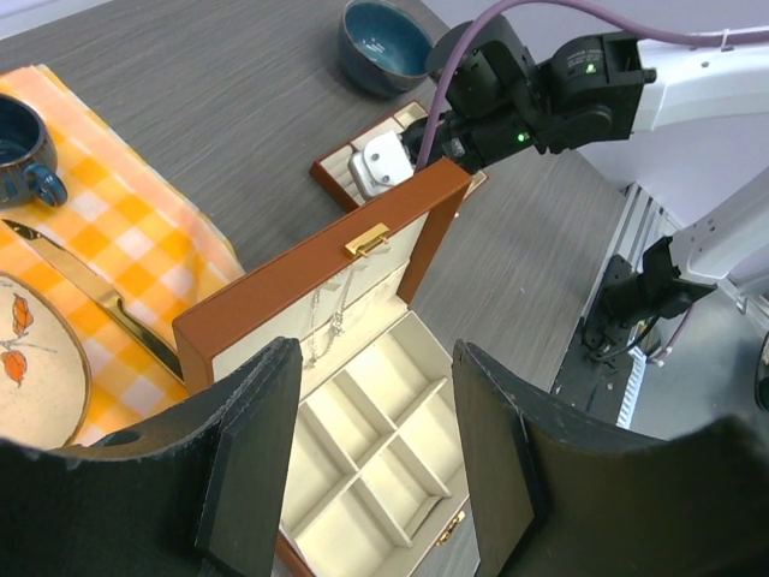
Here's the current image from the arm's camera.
camera-to-blue mug at (19, 185) distance: 382 mm
the knife at (100, 291) lateral position vs fingertips: 245 mm to the left
the painted round plate at (43, 363) horizontal offset from tool tip: 264 mm to the left
side offset from the fingertips to the blue mug at (19, 185): 295 mm to the left
